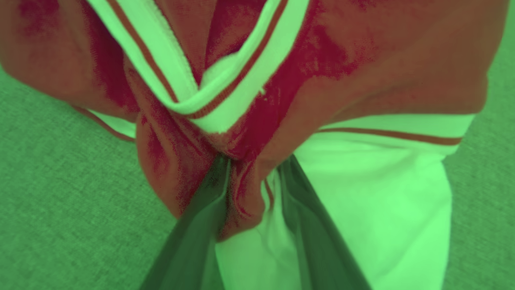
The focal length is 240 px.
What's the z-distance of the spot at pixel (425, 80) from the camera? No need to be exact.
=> Estimated at 83 millimeters.
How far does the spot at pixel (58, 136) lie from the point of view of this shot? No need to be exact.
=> Close to 97 millimeters.
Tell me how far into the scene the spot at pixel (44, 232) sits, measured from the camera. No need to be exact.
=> Close to 84 millimeters.
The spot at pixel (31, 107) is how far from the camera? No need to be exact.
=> 102 millimeters or so.
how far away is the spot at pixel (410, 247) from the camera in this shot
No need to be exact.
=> About 92 millimeters from the camera.
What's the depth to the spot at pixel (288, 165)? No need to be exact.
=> 88 millimeters.
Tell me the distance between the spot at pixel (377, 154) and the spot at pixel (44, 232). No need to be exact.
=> Roughly 135 millimeters.
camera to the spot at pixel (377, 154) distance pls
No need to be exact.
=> I'd say 106 millimeters.
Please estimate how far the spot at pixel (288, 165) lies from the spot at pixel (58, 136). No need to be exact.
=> Best guess: 96 millimeters.
